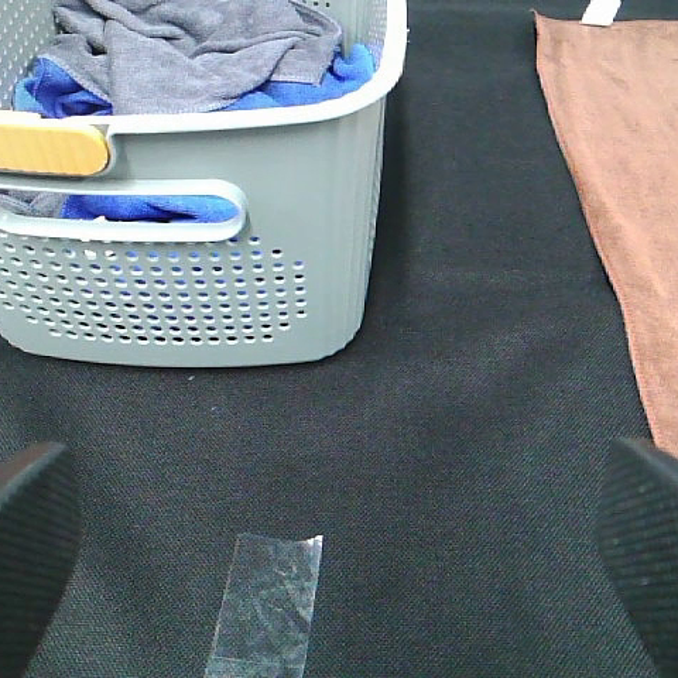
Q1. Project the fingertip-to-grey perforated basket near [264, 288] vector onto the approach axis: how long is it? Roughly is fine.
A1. Approximately 24 cm.

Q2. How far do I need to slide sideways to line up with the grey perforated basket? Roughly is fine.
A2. About 4 cm left.

